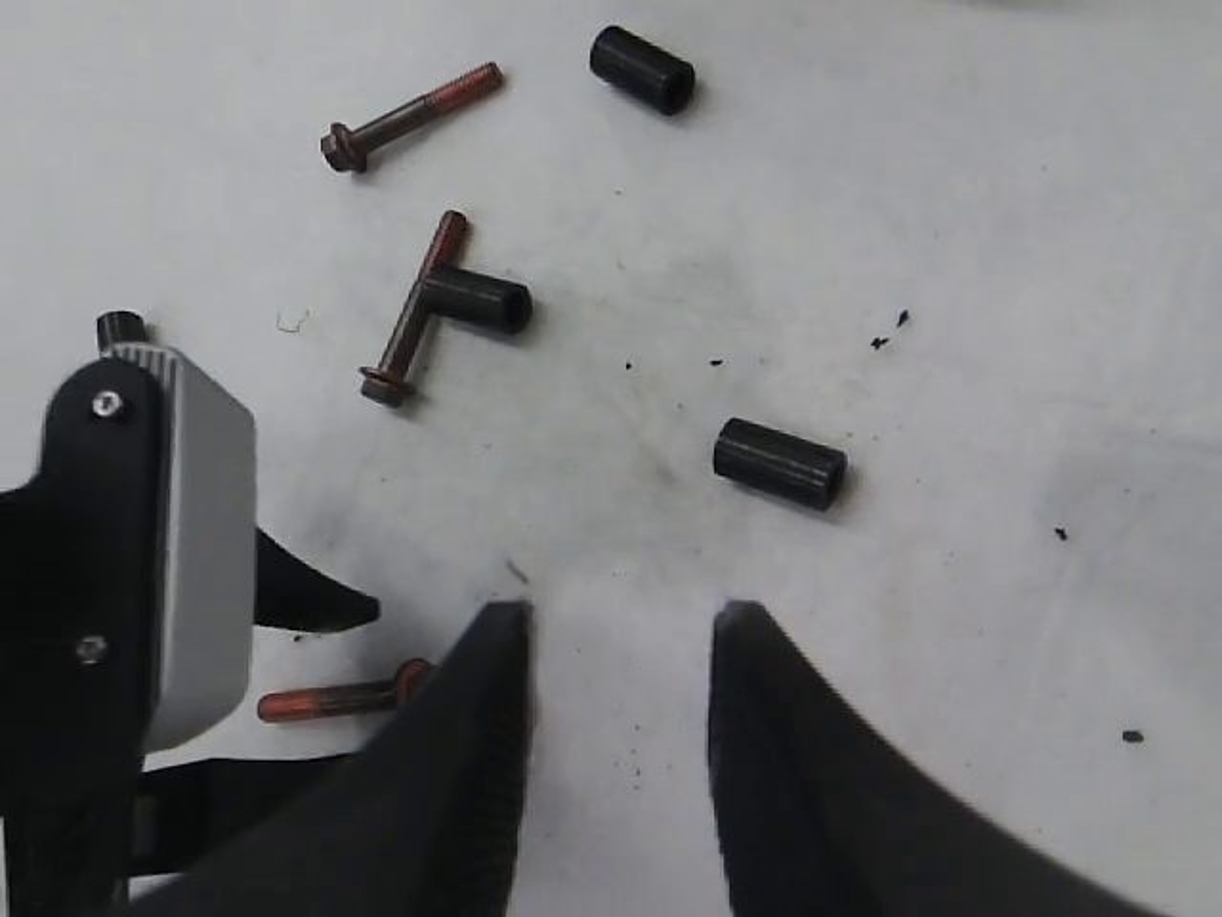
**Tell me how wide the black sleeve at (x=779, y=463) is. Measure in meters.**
0.017 m

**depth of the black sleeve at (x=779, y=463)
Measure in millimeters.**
260 mm

